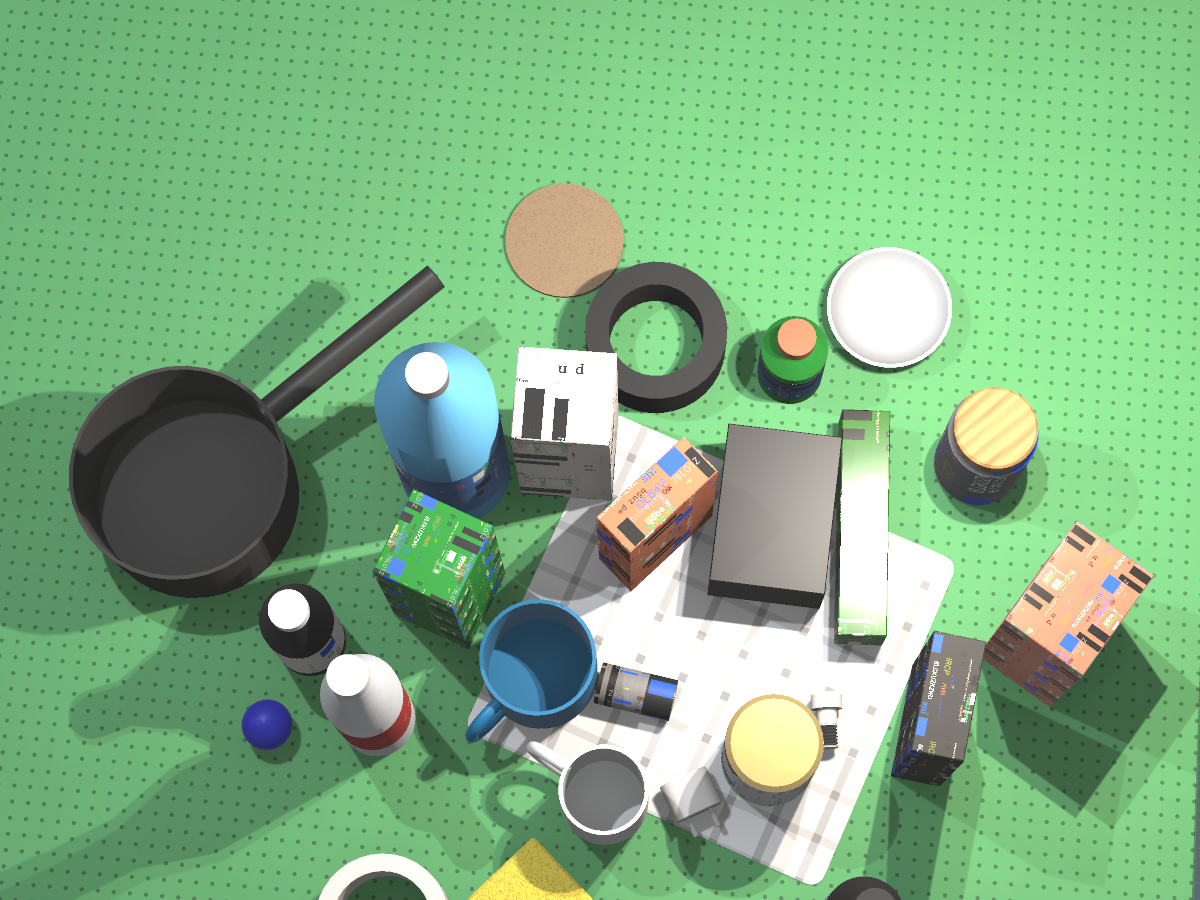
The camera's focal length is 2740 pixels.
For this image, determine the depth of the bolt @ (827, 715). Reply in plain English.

Its depth is about 2.14 metres.

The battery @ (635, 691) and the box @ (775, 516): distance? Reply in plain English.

About 0.17 metres.

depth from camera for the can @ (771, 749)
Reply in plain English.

That's 2.05 metres.

